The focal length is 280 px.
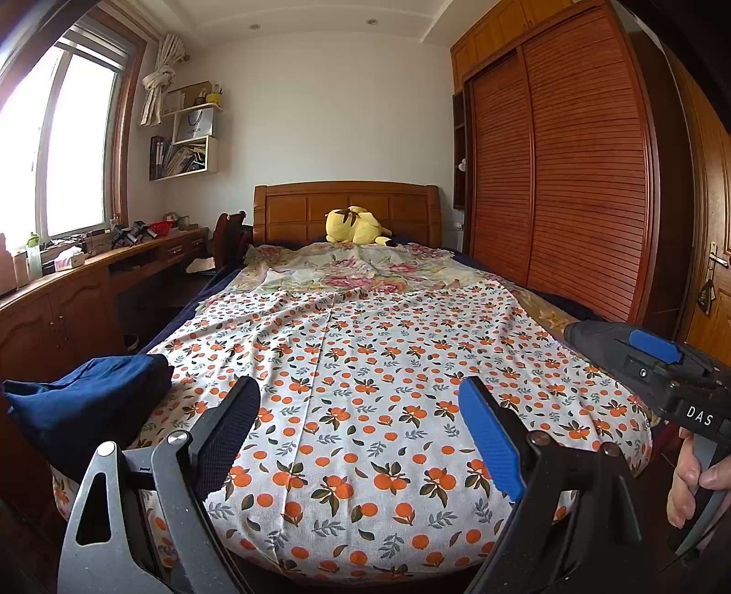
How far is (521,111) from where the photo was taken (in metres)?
1.013

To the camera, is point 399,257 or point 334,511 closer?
point 334,511

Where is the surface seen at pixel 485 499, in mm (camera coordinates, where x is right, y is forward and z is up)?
(160, 269, -242)

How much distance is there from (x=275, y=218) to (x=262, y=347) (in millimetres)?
1501

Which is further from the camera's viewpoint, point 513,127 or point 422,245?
point 422,245

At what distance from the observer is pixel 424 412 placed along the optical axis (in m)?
0.455

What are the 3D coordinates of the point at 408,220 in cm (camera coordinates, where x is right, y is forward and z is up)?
(37.0, 200.3, 64.0)

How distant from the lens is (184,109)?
138.6cm

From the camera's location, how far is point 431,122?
183.2 centimetres

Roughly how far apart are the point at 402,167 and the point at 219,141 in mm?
1446

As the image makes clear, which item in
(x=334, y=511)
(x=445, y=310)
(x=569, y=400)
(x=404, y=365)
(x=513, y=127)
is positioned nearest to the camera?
(x=334, y=511)

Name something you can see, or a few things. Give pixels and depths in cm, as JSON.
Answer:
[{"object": "orange-print sheet", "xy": [366, 389], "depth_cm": 52.8}, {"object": "floral cloth", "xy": [347, 270], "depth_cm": 145.7}]

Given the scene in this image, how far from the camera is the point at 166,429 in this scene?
360 mm

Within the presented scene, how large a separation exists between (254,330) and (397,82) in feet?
7.095

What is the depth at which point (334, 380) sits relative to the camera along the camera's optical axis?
1.815 ft

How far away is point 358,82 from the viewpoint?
1.690 m

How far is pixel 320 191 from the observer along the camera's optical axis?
1.916m

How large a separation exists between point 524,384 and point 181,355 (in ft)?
2.656
